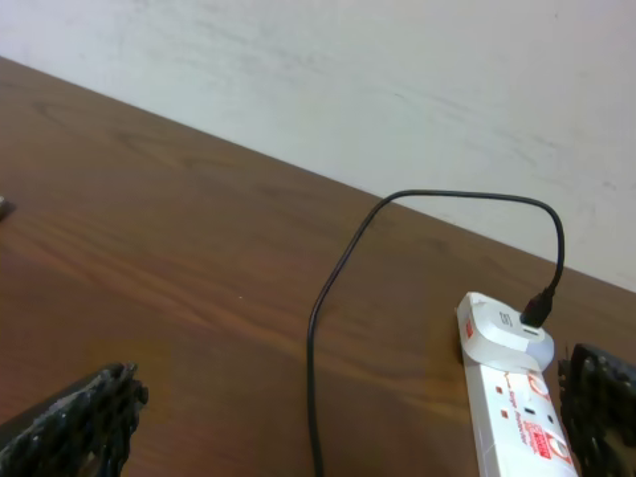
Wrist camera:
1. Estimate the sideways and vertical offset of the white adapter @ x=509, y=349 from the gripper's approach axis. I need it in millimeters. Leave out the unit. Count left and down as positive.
[-134, 148]
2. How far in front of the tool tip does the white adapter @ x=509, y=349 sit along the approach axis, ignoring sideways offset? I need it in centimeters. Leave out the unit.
19.8
